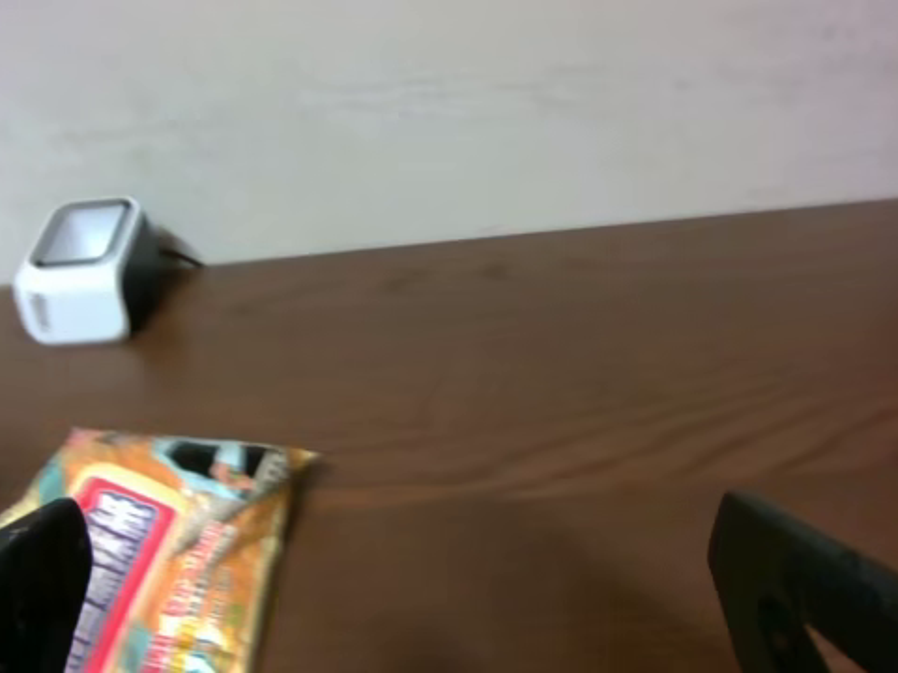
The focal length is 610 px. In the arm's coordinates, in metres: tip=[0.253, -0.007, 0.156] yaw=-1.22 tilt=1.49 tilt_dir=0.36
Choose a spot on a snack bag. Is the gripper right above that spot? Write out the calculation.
Snack bag: pixel (158, 550)
Where the gripper would land: below the picture
Gap right in the picture: about -0.119 m
Gap up in the picture: about 0.115 m
Picture right, in the arm's axes = (cos(yaw), sin(yaw)) = (cos(-1.22), sin(-1.22)) = (0.344, -0.939)
Picture up, in the arm's axes = (-sin(yaw), cos(yaw)) = (0.939, 0.344)
Move = gap right * picture right + gap up * picture up = -0.119 * (0.344, -0.939) + 0.115 * (0.939, 0.344) = (0.067, 0.151) m
New position = tip + move = (0.253, -0.007) + (0.067, 0.151) = (0.320, 0.144) m
Length of the move = sqrt(0.067^2 + 0.151^2) = 0.165 m
Lined up (within 0.02 m)? 0.165 >= 0.02, so no
